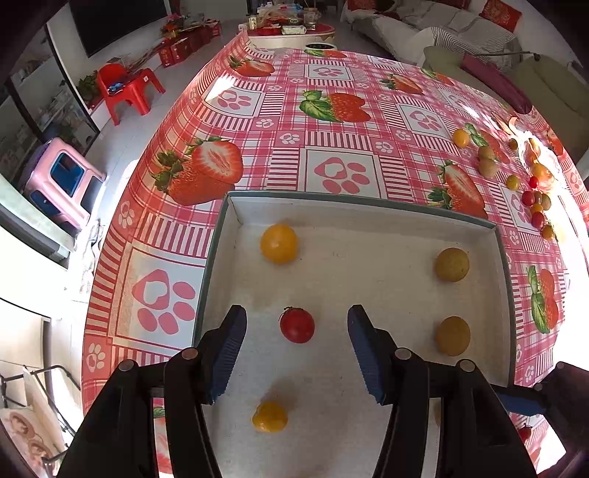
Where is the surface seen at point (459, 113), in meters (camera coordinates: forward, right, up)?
(0.255, 0.274, 0.232)

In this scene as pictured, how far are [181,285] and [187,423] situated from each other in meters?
0.114

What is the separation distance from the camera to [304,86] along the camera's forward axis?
0.256 meters

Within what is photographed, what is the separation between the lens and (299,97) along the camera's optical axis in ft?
0.795

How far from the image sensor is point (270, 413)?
0.101 metres

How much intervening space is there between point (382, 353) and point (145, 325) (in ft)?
0.468

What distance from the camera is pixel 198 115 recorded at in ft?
0.626

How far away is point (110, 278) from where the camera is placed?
105 millimetres

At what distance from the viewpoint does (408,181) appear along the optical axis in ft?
0.616

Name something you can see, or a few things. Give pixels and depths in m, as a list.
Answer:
- red strawberry-print cloth [331, 154]: 0.199 m
- shallow white box [367, 210]: 0.142 m

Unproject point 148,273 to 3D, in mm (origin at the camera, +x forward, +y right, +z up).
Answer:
(134, -103, -15)

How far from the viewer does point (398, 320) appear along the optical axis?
0.447 ft

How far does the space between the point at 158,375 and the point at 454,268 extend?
17.8 centimetres

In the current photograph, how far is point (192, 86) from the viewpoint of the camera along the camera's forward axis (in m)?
0.167

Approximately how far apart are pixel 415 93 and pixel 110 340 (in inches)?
18.43

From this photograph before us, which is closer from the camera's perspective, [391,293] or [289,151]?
[391,293]

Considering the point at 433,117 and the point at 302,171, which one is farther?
the point at 433,117

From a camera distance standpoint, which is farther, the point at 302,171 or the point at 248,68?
the point at 248,68
